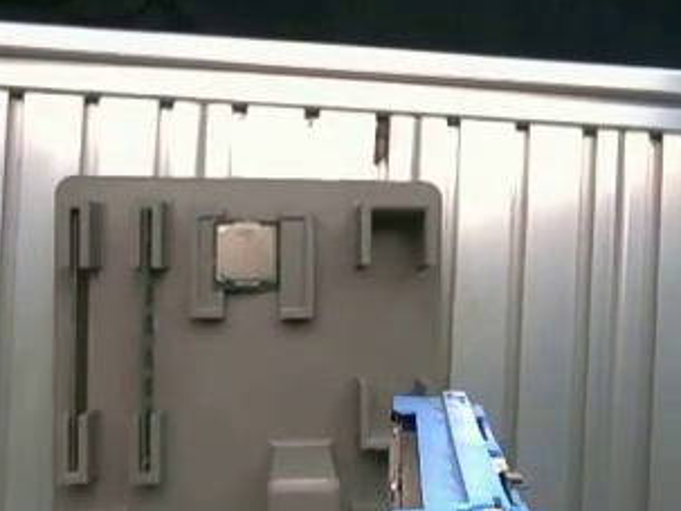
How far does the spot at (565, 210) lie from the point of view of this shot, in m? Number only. 0.506
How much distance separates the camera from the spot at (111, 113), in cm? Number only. 49.8
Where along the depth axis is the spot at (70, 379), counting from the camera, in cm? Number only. 47.4
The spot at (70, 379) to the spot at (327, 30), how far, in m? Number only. 0.968
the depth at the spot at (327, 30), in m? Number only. 1.346
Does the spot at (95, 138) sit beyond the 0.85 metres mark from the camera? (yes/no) no
